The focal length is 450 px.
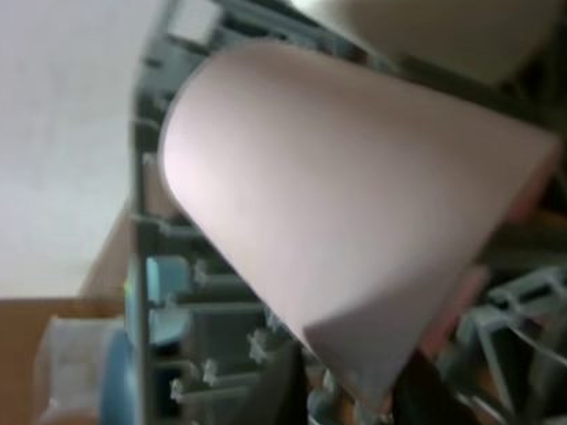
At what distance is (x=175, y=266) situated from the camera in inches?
13.81

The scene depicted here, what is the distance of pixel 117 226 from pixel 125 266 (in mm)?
129

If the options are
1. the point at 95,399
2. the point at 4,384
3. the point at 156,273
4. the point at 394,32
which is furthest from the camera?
the point at 4,384

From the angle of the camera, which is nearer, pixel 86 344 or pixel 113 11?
pixel 113 11

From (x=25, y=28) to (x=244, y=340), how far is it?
1.375ft

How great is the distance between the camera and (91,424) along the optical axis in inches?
40.82

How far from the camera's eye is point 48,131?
0.670m

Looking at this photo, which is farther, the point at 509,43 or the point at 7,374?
the point at 7,374

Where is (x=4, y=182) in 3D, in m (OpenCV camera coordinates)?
(-0.442, -0.049, 0.774)

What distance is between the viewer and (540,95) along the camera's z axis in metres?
0.160

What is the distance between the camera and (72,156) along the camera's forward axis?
73.1cm

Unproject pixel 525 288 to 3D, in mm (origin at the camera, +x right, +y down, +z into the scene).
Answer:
(91, 29, 158)

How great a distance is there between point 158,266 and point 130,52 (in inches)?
12.71

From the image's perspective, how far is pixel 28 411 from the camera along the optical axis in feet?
3.886

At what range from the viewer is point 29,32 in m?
0.516

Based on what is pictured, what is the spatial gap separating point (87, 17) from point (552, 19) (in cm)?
48.9

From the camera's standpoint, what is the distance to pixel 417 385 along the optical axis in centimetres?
7.4

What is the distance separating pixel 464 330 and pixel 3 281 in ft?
4.054

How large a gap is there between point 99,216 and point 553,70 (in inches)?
35.10

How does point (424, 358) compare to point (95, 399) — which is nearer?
point (424, 358)

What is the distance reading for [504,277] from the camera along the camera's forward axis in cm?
16.5

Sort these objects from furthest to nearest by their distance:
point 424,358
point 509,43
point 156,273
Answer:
point 156,273
point 509,43
point 424,358

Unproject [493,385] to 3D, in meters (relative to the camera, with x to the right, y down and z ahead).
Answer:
(0.086, 0.071, 0.172)
